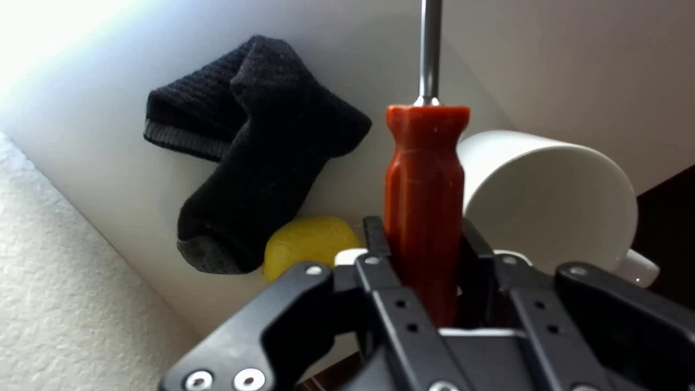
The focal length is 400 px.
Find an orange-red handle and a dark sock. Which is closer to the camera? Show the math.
Orange-red handle: pixel (427, 180), depth ≈ 13.8 cm
Dark sock: pixel (271, 125), depth ≈ 25.2 cm
Compare the depths: 13.8 < 25.2
Closer: orange-red handle
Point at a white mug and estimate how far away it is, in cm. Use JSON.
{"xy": [554, 206], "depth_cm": 28.2}
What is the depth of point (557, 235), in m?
0.285
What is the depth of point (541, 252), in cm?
30.4
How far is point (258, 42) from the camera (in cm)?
25.3
